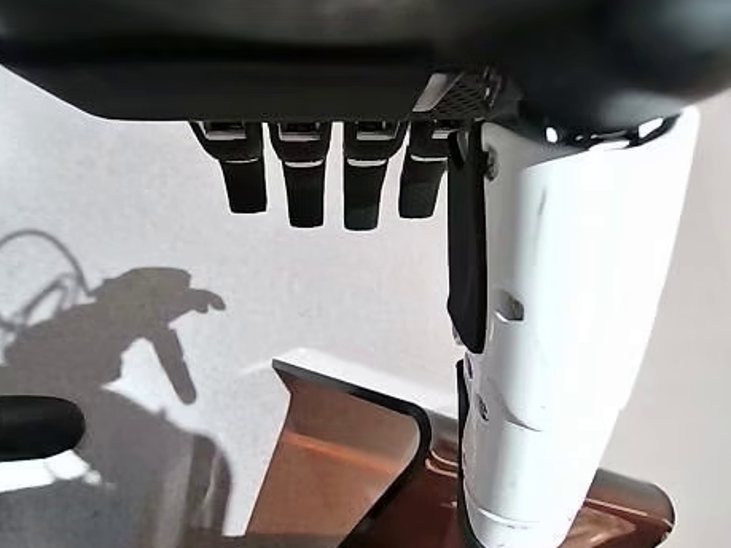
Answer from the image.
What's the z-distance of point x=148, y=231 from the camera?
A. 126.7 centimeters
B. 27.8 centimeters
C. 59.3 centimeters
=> C
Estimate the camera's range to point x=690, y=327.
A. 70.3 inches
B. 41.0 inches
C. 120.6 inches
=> B
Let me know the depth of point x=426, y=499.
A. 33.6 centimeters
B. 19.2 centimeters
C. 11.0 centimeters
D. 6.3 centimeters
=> A
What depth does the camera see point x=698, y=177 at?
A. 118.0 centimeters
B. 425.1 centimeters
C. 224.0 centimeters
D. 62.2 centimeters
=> A
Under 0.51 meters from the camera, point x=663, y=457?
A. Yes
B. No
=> B
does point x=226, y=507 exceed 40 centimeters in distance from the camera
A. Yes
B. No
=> A
